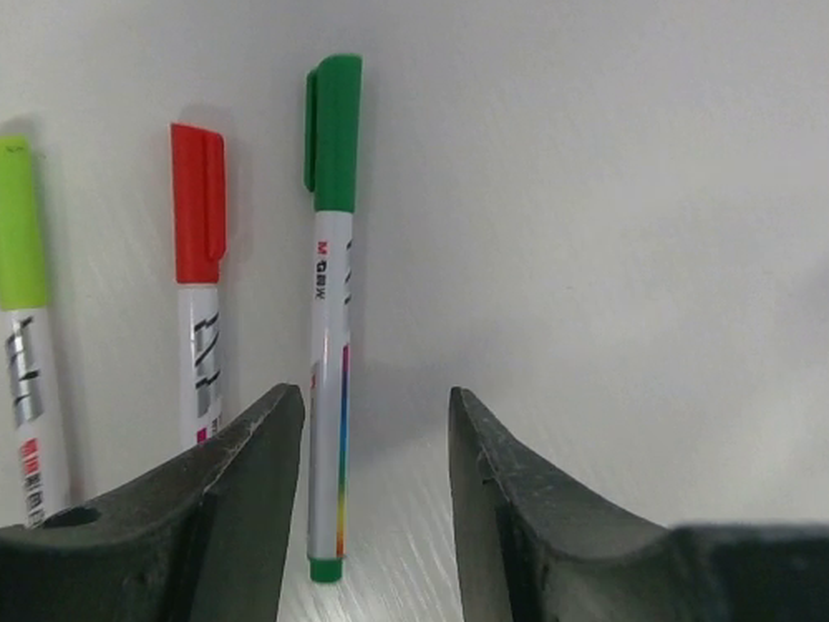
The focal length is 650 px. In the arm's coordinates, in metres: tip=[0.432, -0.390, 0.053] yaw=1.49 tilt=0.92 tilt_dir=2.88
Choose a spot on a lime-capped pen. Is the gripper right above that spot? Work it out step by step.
Lime-capped pen: pixel (24, 337)
Spot straight below the gripper: (381, 394)
Gap right in the picture ≈ -0.090 m
Gap up in the picture ≈ 0.016 m
Picture right, in the arm's axes = (cos(yaw), sin(yaw)) = (cos(1.49), sin(1.49)) = (0.081, 0.997)
Picture up, in the arm's axes = (-sin(yaw), cos(yaw)) = (-0.997, 0.081)
Move = gap right × picture right + gap up × picture up = -0.090 × (0.081, 0.997) + 0.016 × (-0.997, 0.081) = (-0.023, -0.088) m
New position = tip + move = (0.432, -0.390) + (-0.023, -0.088) = (0.409, -0.478) m
Distance to move = √((-0.023)² + (-0.088)²) = 0.091 m
Lined up (within 0.02 m)? 0.091 ≥ 0.02, so no
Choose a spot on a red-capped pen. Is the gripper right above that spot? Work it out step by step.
Red-capped pen: pixel (199, 311)
Spot straight below the gripper: (381, 394)
Gap right in the picture ≈ -0.048 m
Gap up in the picture ≈ 0.023 m
Picture right, in the arm's axes = (cos(yaw), sin(yaw)) = (cos(1.49), sin(1.49)) = (0.081, 0.997)
Picture up, in the arm's axes = (-sin(yaw), cos(yaw)) = (-0.997, 0.081)
Move = gap right × picture right + gap up × picture up = -0.048 × (0.081, 0.997) + 0.023 × (-0.997, 0.081) = (-0.027, -0.046) m
New position = tip + move = (0.432, -0.390) + (-0.027, -0.046) = (0.405, -0.436) m
Distance to move = √((-0.027)² + (-0.046)²) = 0.053 m
Lined up (within 0.02 m)? 0.053 ≥ 0.02, so no
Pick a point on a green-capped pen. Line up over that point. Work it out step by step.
Green-capped pen: pixel (332, 320)
Spot straight below the gripper: (381, 394)
Gap right in the picture ≈ -0.014 m
Gap up in the picture ≈ 0.020 m
Picture right, in the arm's axes = (cos(yaw), sin(yaw)) = (cos(1.49), sin(1.49)) = (0.081, 0.997)
Picture up, in the arm's axes = (-sin(yaw), cos(yaw)) = (-0.997, 0.081)
Move = gap right × picture right + gap up × picture up = -0.014 × (0.081, 0.997) + 0.020 × (-0.997, 0.081) = (-0.021, -0.012) m
New position = tip + move = (0.432, -0.390) + (-0.021, -0.012) = (0.411, -0.402) m
Distance to move = √((-0.021)² + (-0.012)²) = 0.024 m
Already lined up (within 0.02 m)? 0.024 ≥ 0.02, so no
